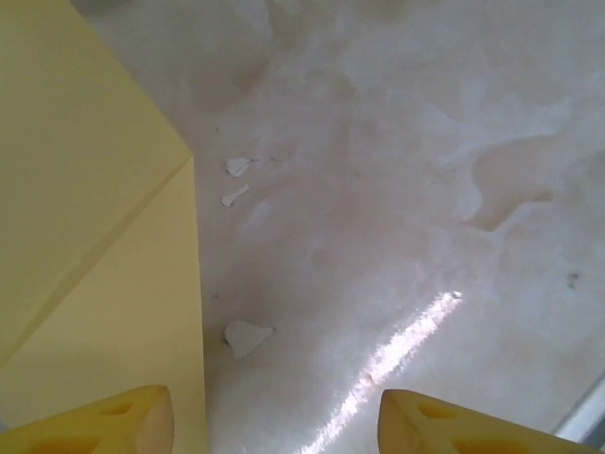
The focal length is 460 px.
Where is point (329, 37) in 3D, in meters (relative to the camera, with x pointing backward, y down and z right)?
(-0.163, -0.067, 0.009)

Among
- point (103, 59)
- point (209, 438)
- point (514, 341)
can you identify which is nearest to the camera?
point (103, 59)

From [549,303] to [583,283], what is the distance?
1.6 centimetres

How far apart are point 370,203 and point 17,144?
0.352ft

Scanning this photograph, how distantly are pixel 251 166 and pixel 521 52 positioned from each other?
11.0cm

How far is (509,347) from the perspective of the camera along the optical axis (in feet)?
0.534

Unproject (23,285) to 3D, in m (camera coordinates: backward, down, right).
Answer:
(-0.100, 0.014, -0.065)

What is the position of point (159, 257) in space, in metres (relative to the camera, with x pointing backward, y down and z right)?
(-0.100, 0.007, -0.032)

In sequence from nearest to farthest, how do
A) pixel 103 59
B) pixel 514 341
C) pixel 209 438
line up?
1. pixel 103 59
2. pixel 209 438
3. pixel 514 341

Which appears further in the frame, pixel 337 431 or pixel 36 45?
pixel 337 431

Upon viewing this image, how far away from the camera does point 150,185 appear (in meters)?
0.096

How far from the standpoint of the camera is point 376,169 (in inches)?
6.35

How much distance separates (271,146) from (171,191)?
0.065m

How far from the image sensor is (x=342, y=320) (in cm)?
15.4

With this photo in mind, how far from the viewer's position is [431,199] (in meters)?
0.163

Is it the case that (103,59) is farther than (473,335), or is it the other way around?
(473,335)

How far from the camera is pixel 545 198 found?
6.72 inches

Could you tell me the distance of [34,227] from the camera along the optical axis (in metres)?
0.098

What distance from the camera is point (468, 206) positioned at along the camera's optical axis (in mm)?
165

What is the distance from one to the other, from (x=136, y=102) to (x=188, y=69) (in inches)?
2.59

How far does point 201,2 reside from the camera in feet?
0.514

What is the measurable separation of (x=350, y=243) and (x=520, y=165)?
2.74 inches
